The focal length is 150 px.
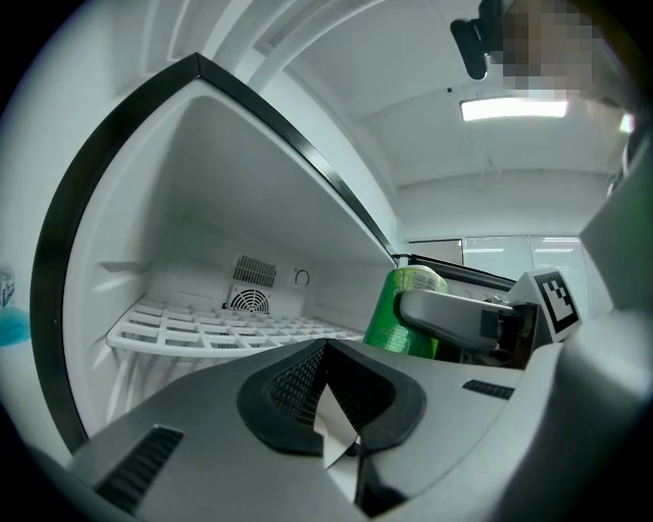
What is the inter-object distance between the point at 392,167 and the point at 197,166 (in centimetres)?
281.2

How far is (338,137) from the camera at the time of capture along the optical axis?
1059mm

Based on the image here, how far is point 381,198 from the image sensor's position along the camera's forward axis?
5.371 feet

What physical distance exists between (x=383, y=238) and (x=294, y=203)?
0.151 metres

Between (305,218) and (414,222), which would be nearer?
(305,218)

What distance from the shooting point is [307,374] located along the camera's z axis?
3.09 inches

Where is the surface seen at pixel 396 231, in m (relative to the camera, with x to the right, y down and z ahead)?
(0.957, -0.409, 1.973)

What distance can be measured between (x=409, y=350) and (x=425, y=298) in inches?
1.59

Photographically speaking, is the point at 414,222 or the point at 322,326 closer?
the point at 322,326

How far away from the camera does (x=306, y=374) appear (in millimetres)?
77

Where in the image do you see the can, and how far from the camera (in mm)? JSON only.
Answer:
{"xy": [384, 318], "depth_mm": 112}

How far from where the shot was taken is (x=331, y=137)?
98.3 cm

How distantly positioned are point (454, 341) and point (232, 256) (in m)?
0.306

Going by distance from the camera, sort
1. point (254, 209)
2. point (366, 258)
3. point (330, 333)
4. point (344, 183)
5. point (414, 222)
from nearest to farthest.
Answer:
point (344, 183), point (254, 209), point (330, 333), point (366, 258), point (414, 222)

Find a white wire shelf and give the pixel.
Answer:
(214, 328)

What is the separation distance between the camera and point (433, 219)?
2.103m

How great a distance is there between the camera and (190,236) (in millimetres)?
190

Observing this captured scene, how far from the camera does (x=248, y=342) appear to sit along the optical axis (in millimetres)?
130

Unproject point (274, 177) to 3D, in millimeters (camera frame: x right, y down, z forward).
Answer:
(-44, -72, 119)
